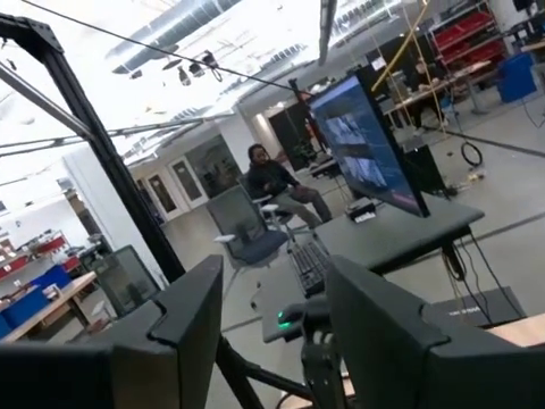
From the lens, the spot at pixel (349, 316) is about 8.9 cm away.
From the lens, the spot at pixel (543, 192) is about 310.9 cm away.
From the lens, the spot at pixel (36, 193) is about 465.5 cm away.
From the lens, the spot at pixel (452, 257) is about 159.0 cm away.
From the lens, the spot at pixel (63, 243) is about 466.7 cm away.
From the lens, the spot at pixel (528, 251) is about 250.0 cm away.
